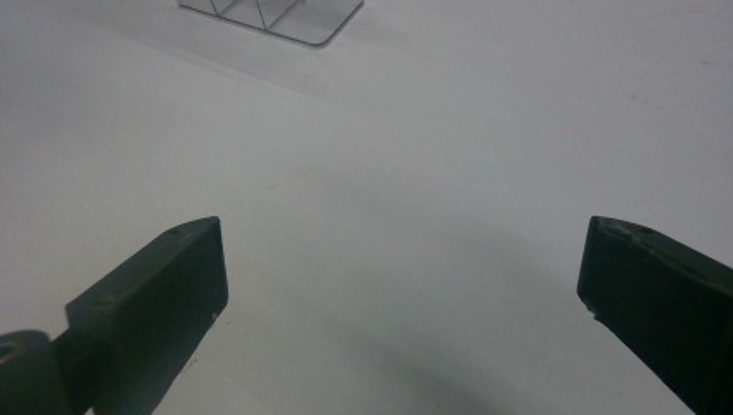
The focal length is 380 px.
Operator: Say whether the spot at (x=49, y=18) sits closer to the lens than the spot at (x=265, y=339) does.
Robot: nope
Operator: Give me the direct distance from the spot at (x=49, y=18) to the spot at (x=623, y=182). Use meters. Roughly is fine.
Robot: 0.38
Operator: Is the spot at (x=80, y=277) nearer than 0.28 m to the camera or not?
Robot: yep
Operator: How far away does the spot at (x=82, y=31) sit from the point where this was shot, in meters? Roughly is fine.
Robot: 0.26
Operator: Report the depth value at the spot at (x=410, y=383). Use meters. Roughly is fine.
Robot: 0.13
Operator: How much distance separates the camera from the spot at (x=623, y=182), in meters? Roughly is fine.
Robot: 0.17
